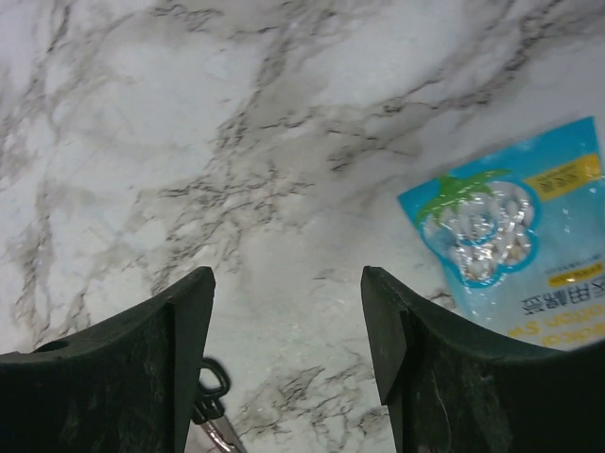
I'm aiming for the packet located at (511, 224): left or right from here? right
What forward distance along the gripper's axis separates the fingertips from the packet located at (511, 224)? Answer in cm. 3.7 cm
